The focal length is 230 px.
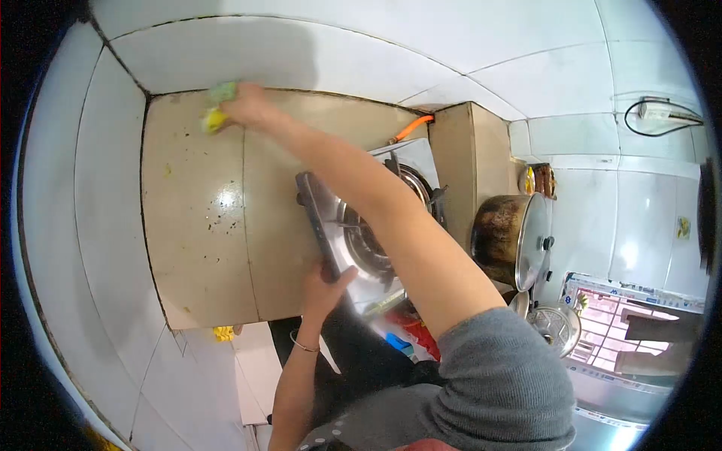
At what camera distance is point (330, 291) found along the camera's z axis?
39.7 cm

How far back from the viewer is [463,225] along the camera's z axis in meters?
0.515

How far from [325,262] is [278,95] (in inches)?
14.24

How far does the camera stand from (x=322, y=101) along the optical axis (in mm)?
456

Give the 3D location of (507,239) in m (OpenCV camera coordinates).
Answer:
(0.288, 0.047, 0.401)

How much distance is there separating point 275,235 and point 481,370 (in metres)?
0.420

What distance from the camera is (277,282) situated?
0.449 meters

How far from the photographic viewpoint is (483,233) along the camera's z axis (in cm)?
45.6

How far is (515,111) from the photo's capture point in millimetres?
523

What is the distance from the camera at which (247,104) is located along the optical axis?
11.21 inches

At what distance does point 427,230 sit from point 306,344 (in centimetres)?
31.0

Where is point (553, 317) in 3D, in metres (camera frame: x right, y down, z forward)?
(0.716, 0.383, 0.590)

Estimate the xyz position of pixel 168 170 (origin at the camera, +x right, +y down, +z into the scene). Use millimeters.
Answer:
(-382, -91, 324)

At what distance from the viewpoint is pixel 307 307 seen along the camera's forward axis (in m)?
0.385

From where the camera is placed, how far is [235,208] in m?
0.399
